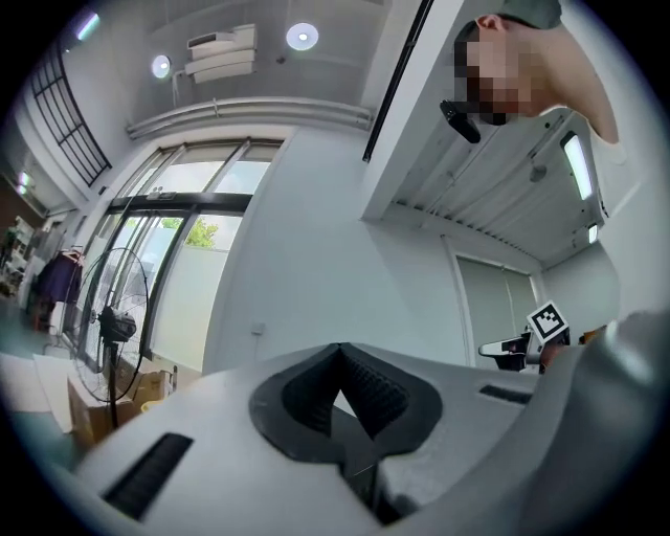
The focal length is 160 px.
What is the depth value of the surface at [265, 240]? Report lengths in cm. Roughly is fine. 132 cm.
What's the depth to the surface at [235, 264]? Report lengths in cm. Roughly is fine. 117 cm.
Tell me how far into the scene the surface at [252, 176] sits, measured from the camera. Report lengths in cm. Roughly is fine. 210 cm.
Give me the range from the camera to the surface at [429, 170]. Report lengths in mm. 1295 mm.
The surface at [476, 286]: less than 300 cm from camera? Yes.
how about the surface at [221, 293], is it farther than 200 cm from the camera No.
